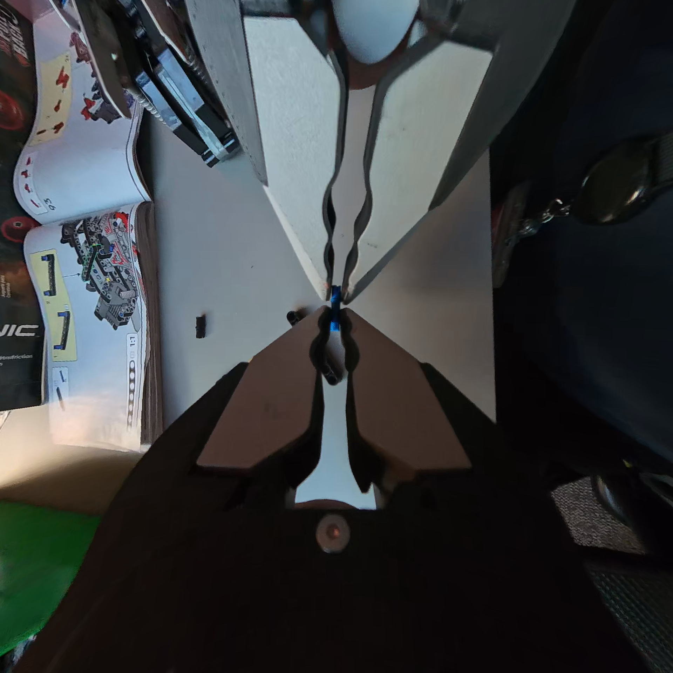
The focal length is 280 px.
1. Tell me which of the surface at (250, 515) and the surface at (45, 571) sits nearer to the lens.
Pretty sure it's the surface at (250, 515).
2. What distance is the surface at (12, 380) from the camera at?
Roughly 23.9 cm.
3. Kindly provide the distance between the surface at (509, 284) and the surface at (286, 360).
Around 17.3 cm.
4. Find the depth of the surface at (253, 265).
About 19.8 cm from the camera.
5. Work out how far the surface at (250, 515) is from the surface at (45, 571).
Roughly 22.5 cm.
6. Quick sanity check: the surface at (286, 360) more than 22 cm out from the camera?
No.
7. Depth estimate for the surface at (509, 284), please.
Estimated at 19.4 cm.
